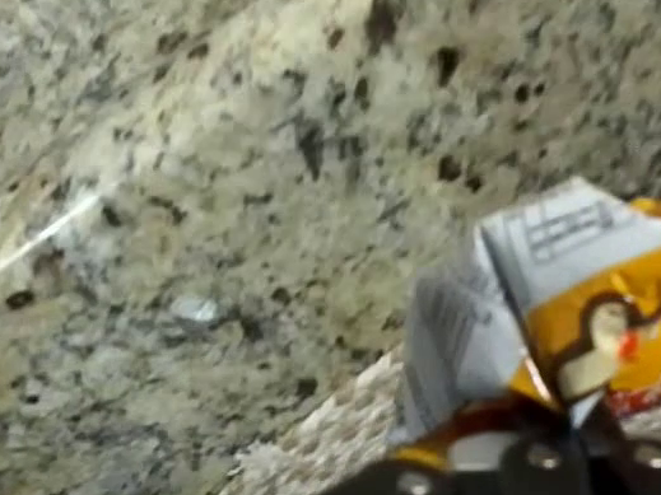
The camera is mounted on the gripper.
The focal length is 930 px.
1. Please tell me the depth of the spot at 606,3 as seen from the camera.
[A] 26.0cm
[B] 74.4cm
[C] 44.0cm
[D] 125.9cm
A
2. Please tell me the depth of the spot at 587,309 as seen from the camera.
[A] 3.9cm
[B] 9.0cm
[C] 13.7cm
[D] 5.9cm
C
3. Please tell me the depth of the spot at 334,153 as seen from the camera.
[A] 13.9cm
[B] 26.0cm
B
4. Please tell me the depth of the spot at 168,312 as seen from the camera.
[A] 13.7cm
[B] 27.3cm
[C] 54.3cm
B
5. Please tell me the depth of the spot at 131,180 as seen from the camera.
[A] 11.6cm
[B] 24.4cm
B
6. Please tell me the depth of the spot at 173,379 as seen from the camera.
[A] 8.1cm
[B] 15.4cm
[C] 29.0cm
C
